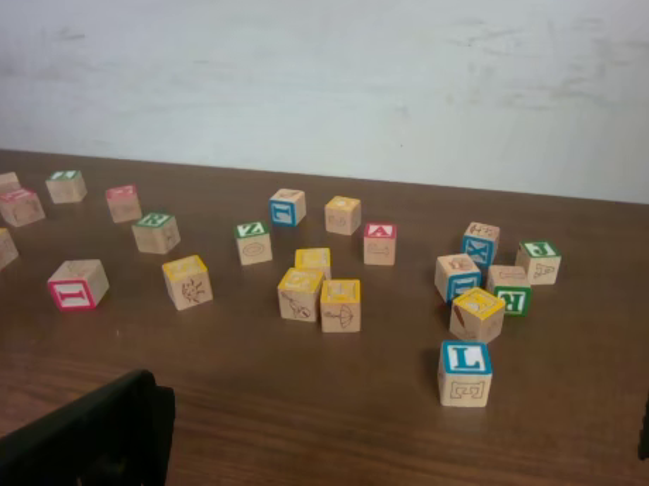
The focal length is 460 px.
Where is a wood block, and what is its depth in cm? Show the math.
Pixel: (186, 279)
Endpoints: (181, 260), (194, 304)
Span in pixels = sqrt((194 - 181)^2 + (304 - 260)^2) = 46 px
Actual span ≈ 4.0 cm
Depth = focal length * actual span / span in pixels = 460 * 4.0 / 46 = 40.0 cm
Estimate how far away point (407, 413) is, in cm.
30.0
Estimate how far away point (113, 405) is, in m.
0.072
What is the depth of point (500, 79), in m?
0.549
